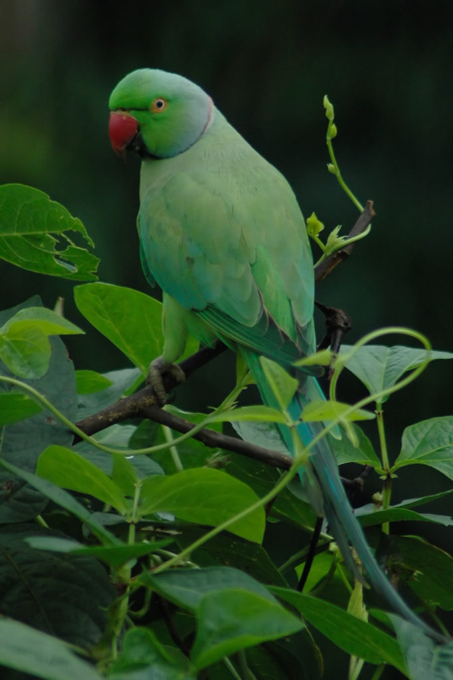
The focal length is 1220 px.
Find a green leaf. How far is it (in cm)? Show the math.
Pixel: (95, 550)
Edge pixels: (25, 541), (168, 544)
Apparent size = √((168 - 25)² + (544 - 541)²) = 143 px
Physical size ≈ 7.1 cm
Depth = focal length · physical size / apparent size = 1220 · 7.1 / 143 = 60.6 cm
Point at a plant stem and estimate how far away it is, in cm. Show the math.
Pixel: (384, 462)
Edge pixels: (380, 401), (388, 532)
Apparent size = √((388 - 380)² + (532 - 401)²) = 131 px
Physical size ≈ 8.5 cm
Depth = focal length · physical size / apparent size = 1220 · 8.5 / 131 = 79.2 cm
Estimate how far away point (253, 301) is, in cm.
96.8
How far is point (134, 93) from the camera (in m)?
1.178
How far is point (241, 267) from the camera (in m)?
0.980
